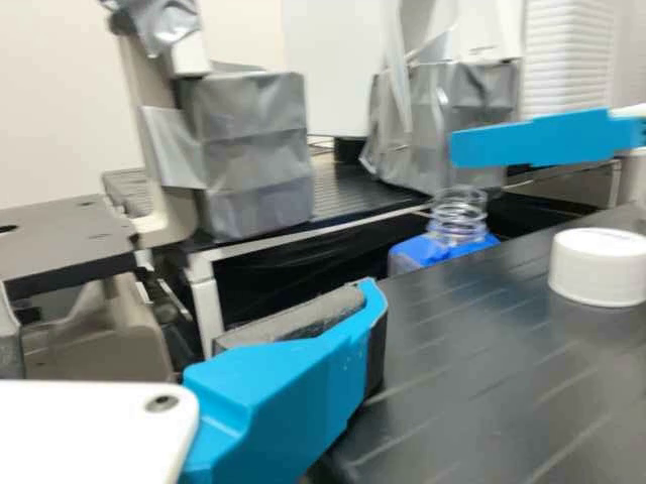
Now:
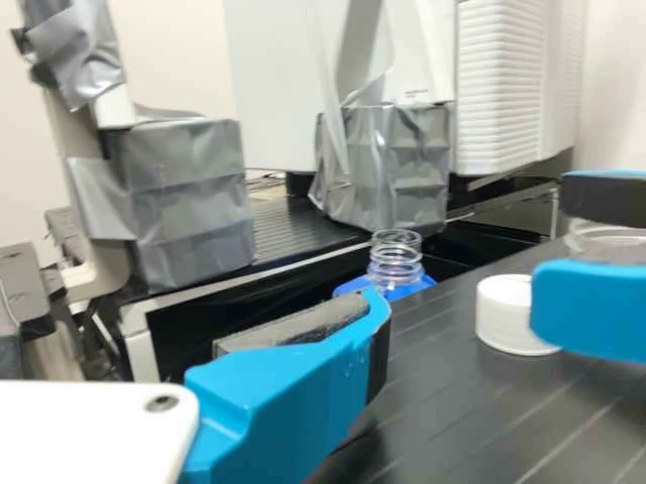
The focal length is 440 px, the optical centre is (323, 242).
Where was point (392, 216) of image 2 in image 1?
[450, 178]
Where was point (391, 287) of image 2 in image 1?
[452, 245]
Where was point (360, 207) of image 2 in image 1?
[417, 169]
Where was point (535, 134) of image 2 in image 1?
[604, 98]
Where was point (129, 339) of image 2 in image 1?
[196, 286]
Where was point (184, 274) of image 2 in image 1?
[248, 226]
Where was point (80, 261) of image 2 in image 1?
[144, 214]
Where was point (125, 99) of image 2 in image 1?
[200, 46]
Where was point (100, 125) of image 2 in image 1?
[177, 72]
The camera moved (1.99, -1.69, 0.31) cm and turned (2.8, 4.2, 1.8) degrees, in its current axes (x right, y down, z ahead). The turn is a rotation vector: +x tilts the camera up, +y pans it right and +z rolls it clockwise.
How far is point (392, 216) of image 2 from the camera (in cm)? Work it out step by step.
Same point in image 1: (450, 178)
Lens distortion: small
Corrected for the turn = (450, 178) rotated by (-2.8, -4.2, -1.8) degrees = (413, 197)
Parallax in x = 413 - 392 = 21 px
Pixels from centre = 413 - 323 = 90 px
Depth = (focal length * move right - pixels from centre * move ahead) / parallax = (440 * 1.99 - 90 * 0.31) / 21 = (875.6 - 27.9) / 21 = 847.7 / 21 = 40.4 cm
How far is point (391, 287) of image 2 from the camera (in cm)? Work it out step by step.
Same point in image 1: (452, 245)
Lens distortion: small
Corrected for the turn = (452, 245) rotated by (-2.8, -4.2, -1.8) degrees = (418, 263)
Parallax in x = 418 - 391 = 27 px
Pixels from centre = 418 - 323 = 95 px
Depth = (focal length * move right - pixels from centre * move ahead) / parallax = (440 * 1.99 - 95 * 0.31) / 27 = (875.6 - 29.45) / 27 = 846.15 / 27 = 31.3 cm
